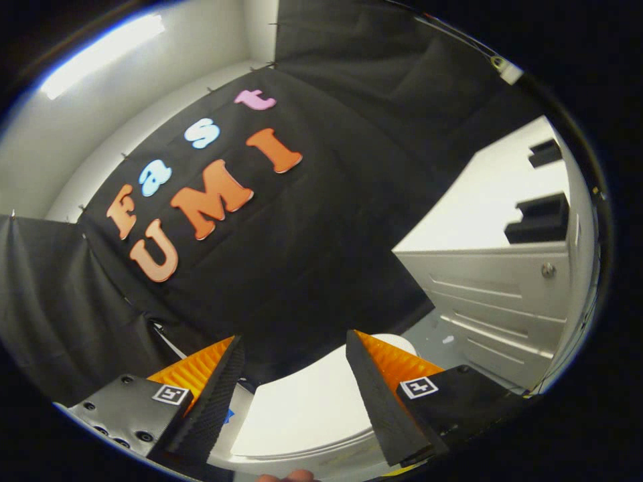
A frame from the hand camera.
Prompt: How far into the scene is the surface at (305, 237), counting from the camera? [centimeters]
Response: roughly 85.2 cm

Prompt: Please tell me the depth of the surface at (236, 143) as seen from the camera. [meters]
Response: roughly 0.829 m

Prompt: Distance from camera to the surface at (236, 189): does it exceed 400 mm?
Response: yes

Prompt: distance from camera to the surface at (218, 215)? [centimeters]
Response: roughly 83.7 cm

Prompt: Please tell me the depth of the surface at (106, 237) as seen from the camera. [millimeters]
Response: roughly 739 mm

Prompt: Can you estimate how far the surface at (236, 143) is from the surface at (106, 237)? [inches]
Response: roughly 35.5 in

